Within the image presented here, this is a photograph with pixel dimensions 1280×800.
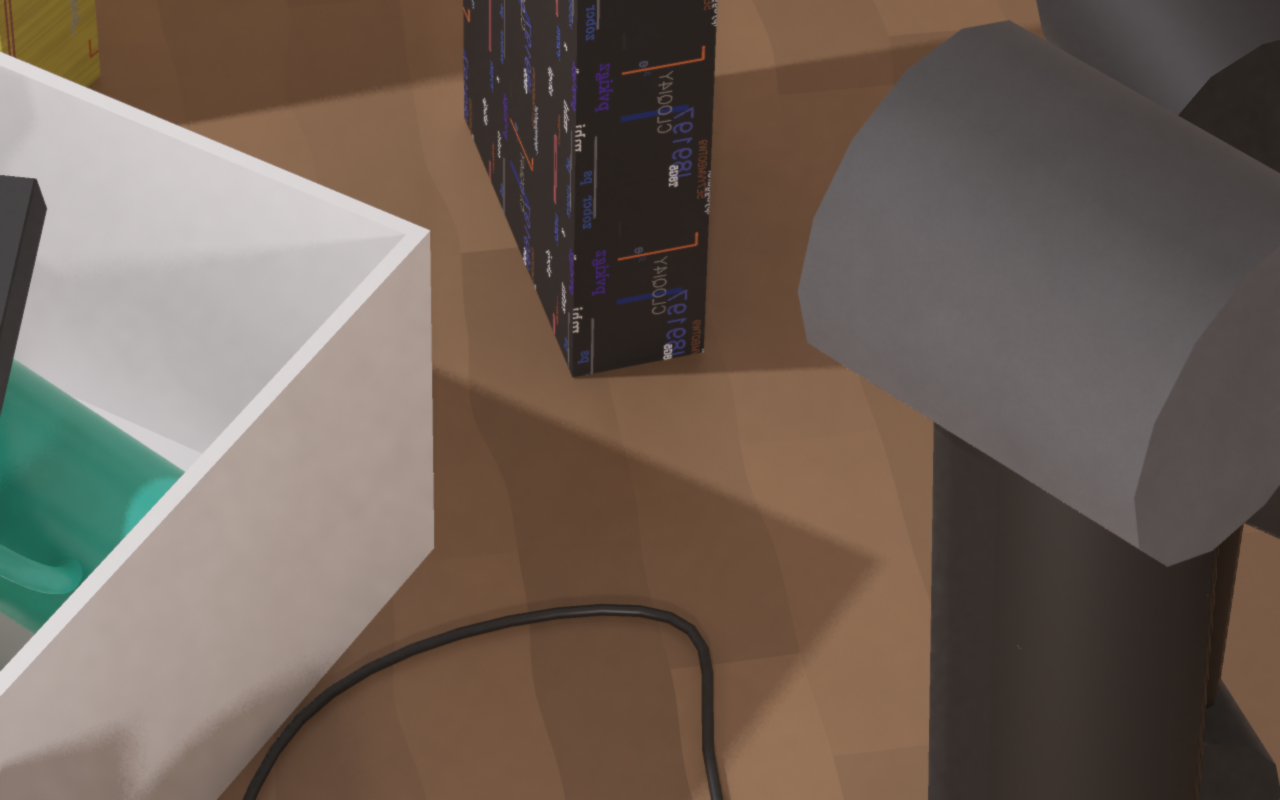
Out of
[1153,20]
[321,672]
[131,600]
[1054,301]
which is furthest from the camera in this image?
[321,672]

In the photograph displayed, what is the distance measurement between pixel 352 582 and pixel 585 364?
0.18 meters

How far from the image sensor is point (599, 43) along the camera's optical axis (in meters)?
1.94

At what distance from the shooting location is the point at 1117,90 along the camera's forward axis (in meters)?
1.14

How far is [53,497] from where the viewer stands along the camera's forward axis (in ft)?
6.04

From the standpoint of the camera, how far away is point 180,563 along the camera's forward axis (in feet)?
5.85

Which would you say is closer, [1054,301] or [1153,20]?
[1054,301]

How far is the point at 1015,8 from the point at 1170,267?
3.784 ft

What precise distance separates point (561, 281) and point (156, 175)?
0.649 feet

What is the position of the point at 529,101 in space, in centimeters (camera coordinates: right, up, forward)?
(-4.5, 12.1, 203.5)

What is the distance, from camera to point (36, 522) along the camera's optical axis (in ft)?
6.04

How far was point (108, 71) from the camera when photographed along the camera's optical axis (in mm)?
2190

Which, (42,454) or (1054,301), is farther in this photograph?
(42,454)

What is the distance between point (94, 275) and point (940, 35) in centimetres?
43.6

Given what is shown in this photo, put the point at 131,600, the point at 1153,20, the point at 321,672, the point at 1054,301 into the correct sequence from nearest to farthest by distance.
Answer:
the point at 1054,301
the point at 1153,20
the point at 131,600
the point at 321,672

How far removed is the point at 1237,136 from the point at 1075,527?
369 mm

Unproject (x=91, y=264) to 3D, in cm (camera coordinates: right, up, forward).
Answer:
(-21.7, 5.3, 197.9)

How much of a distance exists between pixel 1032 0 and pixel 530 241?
0.29 metres

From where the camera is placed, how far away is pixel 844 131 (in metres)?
2.17

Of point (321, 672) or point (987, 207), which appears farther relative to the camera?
point (321, 672)

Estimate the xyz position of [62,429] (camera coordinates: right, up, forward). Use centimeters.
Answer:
(-21.4, -1.1, 185.7)

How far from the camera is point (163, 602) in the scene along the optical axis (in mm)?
1784

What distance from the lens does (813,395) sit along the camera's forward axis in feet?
6.74
